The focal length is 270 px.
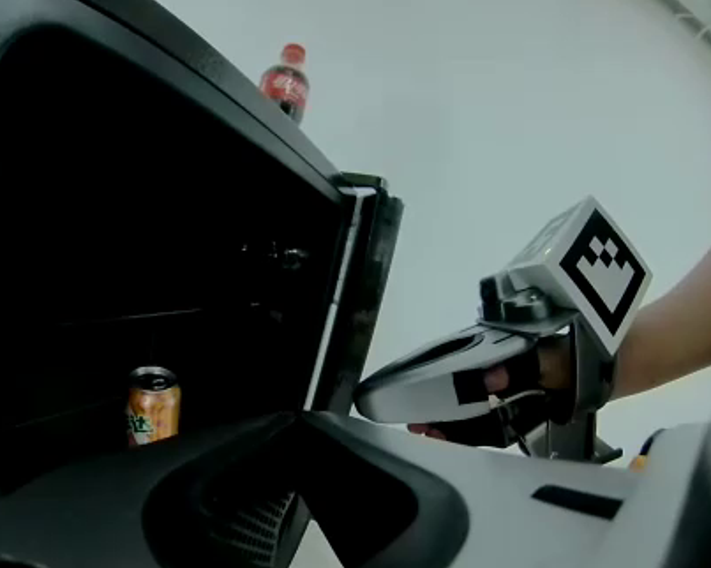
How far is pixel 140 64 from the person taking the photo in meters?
0.06

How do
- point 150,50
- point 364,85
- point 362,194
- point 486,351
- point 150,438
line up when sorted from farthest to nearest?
point 364,85
point 362,194
point 150,438
point 486,351
point 150,50

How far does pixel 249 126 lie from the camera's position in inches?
5.27

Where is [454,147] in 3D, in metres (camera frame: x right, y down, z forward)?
(0.271, -0.355, 0.658)

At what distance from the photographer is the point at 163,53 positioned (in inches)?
2.76

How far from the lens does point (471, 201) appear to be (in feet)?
2.19

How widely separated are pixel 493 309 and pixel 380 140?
61.5 cm

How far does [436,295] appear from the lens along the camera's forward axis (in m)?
0.69

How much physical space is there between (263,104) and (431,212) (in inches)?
23.52

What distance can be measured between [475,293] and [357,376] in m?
0.46

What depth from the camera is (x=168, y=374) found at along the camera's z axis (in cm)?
24.5

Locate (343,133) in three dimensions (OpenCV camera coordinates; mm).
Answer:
(-21, -409, 666)

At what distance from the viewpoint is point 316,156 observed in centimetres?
22.0

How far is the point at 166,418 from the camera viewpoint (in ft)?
0.73

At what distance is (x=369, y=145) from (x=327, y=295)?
1.687 feet

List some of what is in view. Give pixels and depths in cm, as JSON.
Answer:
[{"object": "can", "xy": [152, 404], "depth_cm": 20.9}]

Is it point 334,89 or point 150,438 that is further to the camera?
point 334,89

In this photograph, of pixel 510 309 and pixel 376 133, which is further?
pixel 376 133
